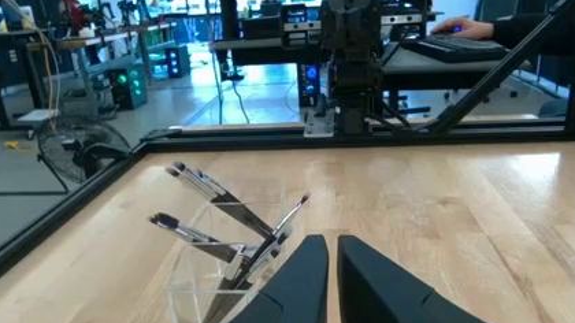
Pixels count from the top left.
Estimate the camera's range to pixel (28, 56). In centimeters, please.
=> Approximately 412.4 centimeters.
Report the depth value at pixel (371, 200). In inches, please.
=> Approximately 22.2 inches.
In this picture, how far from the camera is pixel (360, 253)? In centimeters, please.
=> Approximately 9.1 centimeters.
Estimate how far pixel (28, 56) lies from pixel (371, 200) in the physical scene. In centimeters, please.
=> Approximately 448.8 centimeters.
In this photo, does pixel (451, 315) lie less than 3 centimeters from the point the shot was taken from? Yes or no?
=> No.
